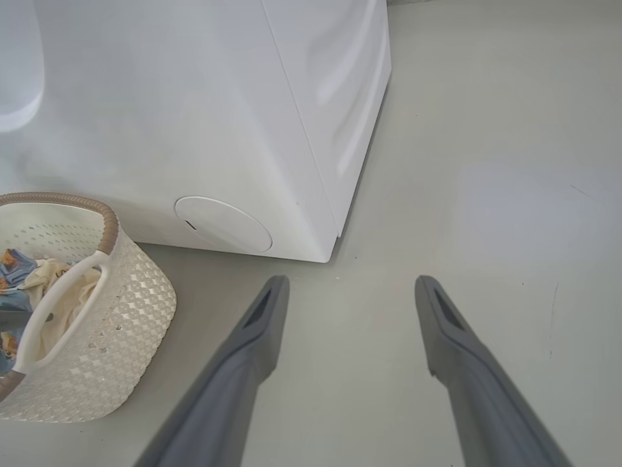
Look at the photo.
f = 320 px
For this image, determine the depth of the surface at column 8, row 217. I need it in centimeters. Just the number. 41.9
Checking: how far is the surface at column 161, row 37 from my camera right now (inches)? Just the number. 6.8
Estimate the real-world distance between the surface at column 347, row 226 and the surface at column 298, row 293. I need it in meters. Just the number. 0.102
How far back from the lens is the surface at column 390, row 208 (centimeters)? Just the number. 38.9
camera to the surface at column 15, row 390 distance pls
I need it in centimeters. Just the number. 23.8
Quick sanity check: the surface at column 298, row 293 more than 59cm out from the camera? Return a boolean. False
